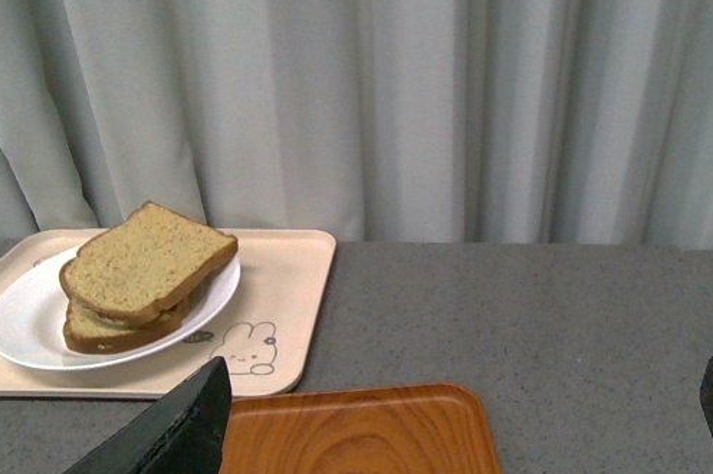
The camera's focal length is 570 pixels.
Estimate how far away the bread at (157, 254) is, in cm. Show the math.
True size ≈ 12.9 cm
Edges: (84, 307), (201, 224)
Size in the image = √((201 − 84)² + (307 − 224)²) = 143 px
Distance from the camera = focal length × true size ÷ size in the image = 570 × 12.9 ÷ 143 = 51.4 cm
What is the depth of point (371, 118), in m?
0.64
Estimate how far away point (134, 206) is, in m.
0.67
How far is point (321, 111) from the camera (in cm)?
61.9
